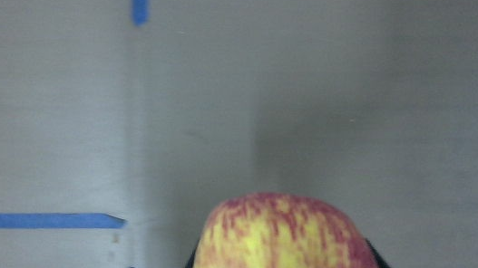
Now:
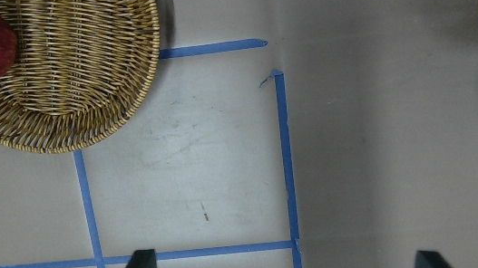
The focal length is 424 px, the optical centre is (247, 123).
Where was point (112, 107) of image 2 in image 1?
out of view
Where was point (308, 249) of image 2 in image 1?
out of view
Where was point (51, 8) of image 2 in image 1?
out of view
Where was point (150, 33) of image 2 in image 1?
out of view
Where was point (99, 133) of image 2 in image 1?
out of view
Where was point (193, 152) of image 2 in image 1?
out of view
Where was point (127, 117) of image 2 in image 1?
out of view
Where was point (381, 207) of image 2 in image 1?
out of view
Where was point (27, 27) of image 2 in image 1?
out of view
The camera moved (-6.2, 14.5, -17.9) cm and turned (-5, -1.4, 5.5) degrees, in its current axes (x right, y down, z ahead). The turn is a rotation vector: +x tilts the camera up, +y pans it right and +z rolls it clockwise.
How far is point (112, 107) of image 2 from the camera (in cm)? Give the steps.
Match in image 1: out of view, so can't triangulate
Estimated depth ≈ 44.5 cm
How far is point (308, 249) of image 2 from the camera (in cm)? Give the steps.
Match in image 1: out of view, so can't triangulate
Estimated depth ≈ 49.6 cm
